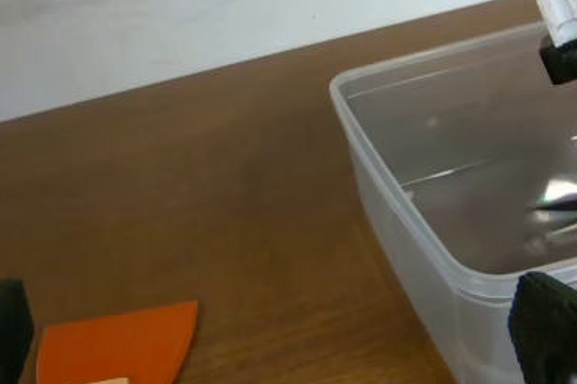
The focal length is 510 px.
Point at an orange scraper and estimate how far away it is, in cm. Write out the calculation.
Location: (132, 345)
Edges: (37, 375), (186, 349)
Span in pixels = √((186 - 37)² + (375 - 349)²) = 151 px
Real span ≈ 8.4 cm
Distance from the camera = focal length · real span / span in pixels = 510 · 8.4 / 151 = 28.4 cm
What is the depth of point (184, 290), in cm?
32.9
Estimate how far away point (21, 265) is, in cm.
37.9
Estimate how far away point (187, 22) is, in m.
0.595
